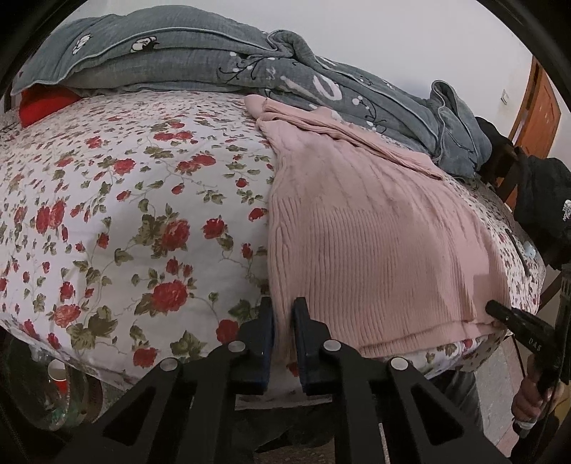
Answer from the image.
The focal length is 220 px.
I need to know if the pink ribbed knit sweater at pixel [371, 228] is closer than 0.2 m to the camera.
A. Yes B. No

A

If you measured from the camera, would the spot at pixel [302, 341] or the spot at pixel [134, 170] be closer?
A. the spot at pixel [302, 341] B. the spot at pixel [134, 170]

A

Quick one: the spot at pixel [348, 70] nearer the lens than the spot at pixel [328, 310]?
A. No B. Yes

A

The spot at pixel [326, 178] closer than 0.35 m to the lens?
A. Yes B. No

A

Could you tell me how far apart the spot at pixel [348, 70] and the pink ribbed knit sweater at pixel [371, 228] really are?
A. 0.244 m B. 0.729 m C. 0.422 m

B

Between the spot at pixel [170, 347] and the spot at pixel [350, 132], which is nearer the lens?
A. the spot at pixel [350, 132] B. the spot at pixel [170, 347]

B

